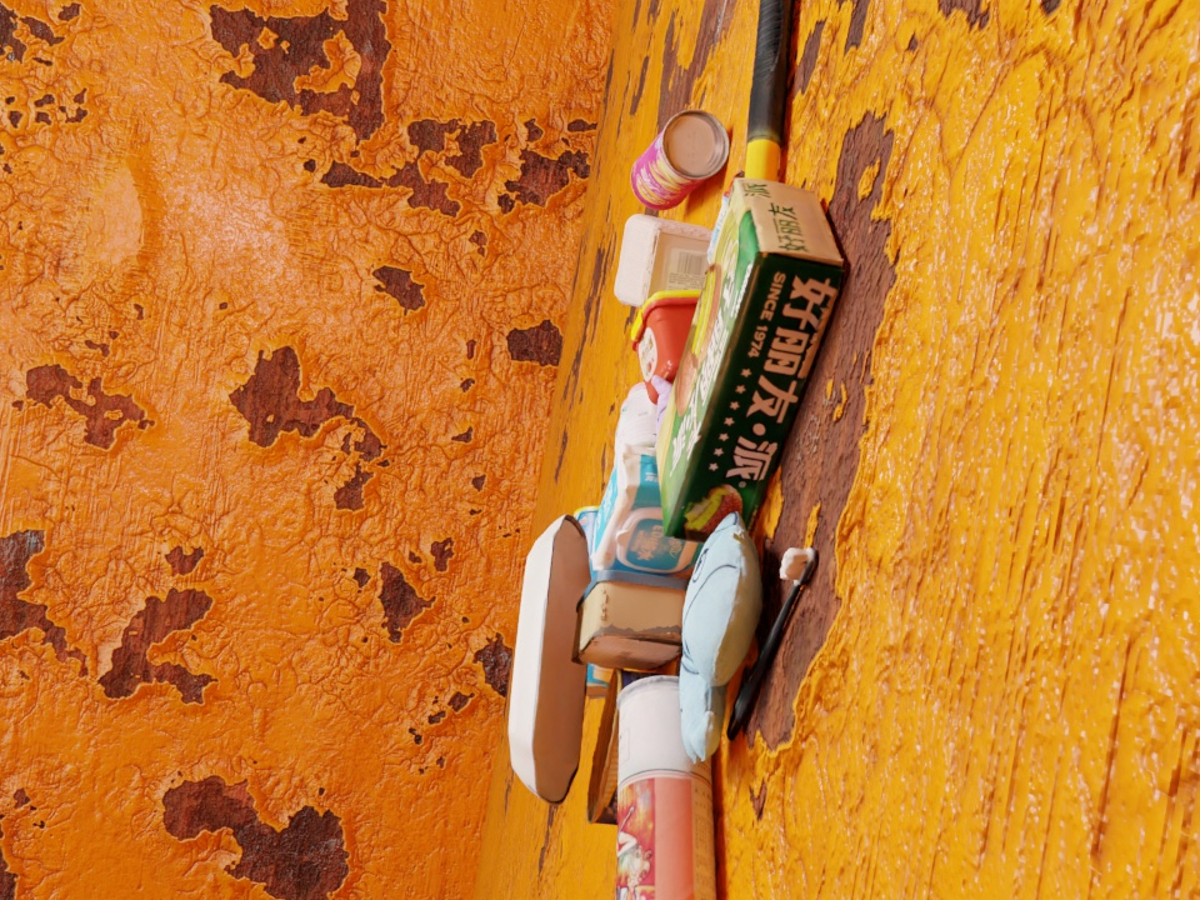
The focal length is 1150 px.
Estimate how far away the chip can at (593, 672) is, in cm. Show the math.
Edge pixels: (586, 507), (599, 698)
Real span parallel to the image plane ≈ 21.9 cm
Apparent span = √((599 − 586)² + (698 − 507)²) = 191 px
Distance = focal length × real span ÷ apparent span = 1150 × 21.9 ÷ 191 = 131.9 cm
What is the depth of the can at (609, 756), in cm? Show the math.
Edge pixels: (634, 672), (591, 822)
Real span parallel to the image plane ≈ 14.1 cm
Apparent span = √((634 − 591)² + (822 − 672)²) = 156 px
Distance = focal length × real span ÷ apparent span = 1150 × 14.1 ÷ 156 = 103.9 cm
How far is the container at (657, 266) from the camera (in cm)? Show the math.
Edge pixels: (618, 260), (706, 260)
Real span parallel to the image plane ≈ 8.4 cm
Apparent span = 706 − 618 = 88 px
Distance = focal length × real span ÷ apparent span = 1150 × 8.4 ÷ 88 = 109.8 cm
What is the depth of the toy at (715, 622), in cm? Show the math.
Edge pixels: (742, 520), (685, 750)
Real span parallel to the image plane ≈ 15.9 cm
Apparent span = √((742 − 685)² + (750 − 520)²) = 237 px
Distance = focal length × real span ÷ apparent span = 1150 × 15.9 ÷ 237 = 77.2 cm
